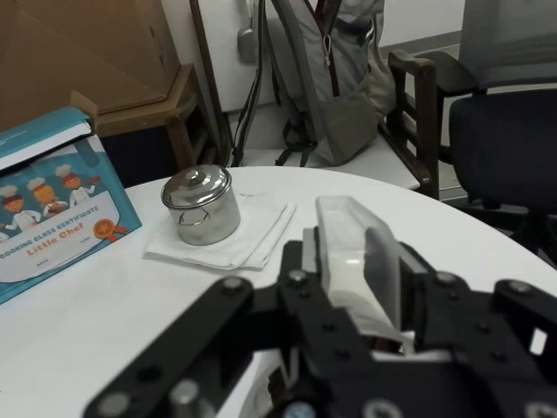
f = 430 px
| pixel 167,233 z distance from camera | 0.615 m |
| pixel 315,128 depth value | 1.070 m |
| pixel 4,197 vs pixel 135,60 farther | Pixel 135,60 |
| distance from camera to pixel 24,110 | 1.074 m |
| est. distance pixel 198,103 to pixel 167,233 | 0.688 m |
